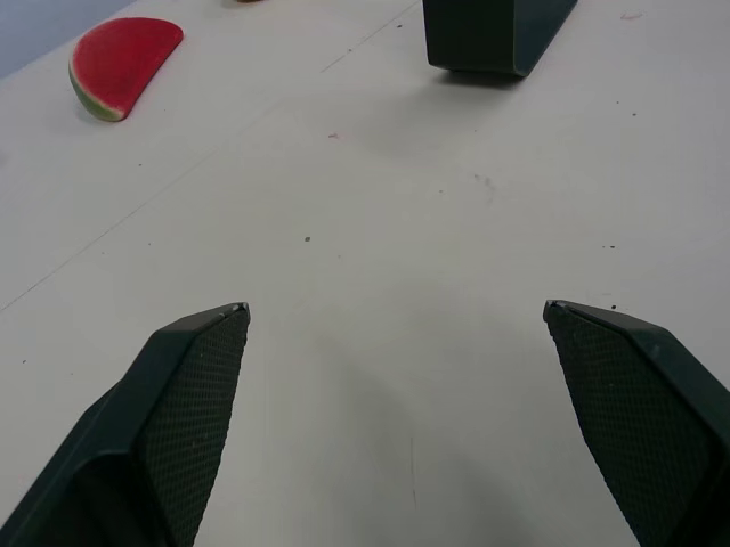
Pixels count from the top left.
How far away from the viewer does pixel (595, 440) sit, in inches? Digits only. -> 3.2
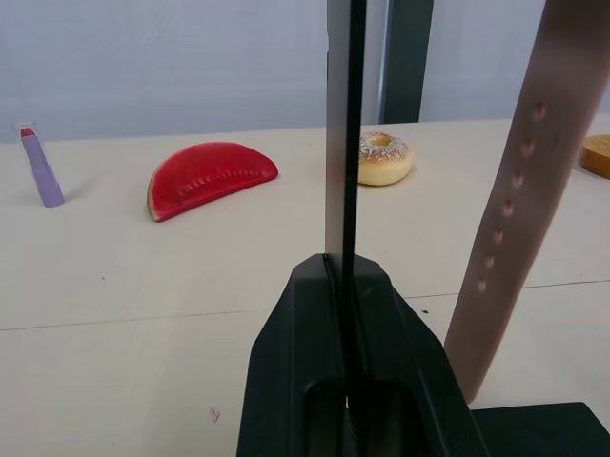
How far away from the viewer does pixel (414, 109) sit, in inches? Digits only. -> 27.6
